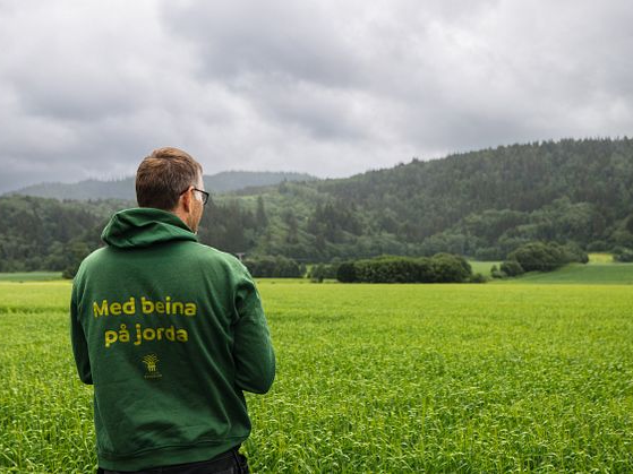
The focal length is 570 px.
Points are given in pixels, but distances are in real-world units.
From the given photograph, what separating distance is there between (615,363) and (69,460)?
1404cm

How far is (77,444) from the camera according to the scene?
27.0 feet

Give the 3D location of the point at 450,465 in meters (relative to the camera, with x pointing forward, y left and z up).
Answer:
(7.60, -1.78, -3.06)

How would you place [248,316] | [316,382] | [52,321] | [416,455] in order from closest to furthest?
[248,316]
[416,455]
[316,382]
[52,321]

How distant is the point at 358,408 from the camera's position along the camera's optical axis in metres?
10.0

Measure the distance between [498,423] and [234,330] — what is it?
7270 millimetres

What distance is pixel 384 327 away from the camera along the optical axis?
25.2m

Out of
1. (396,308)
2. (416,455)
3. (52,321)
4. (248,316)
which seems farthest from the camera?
(396,308)

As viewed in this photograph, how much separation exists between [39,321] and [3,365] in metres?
14.3

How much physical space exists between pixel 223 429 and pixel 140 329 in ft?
2.35

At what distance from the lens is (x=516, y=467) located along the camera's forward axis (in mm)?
7434

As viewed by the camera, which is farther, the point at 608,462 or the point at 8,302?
the point at 8,302

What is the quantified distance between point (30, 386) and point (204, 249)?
10326mm

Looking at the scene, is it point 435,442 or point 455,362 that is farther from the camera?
point 455,362

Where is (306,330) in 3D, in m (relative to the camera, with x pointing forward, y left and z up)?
(24.09, 0.44, -4.01)

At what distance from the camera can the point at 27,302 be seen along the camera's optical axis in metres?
40.2

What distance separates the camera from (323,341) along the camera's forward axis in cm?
2012

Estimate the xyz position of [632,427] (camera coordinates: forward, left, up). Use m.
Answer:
(9.22, -5.08, -3.07)

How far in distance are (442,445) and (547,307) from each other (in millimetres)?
32893

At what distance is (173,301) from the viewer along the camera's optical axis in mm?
3002

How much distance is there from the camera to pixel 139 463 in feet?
10.0

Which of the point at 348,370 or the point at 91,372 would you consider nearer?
the point at 91,372

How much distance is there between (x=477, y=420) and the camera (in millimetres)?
9801
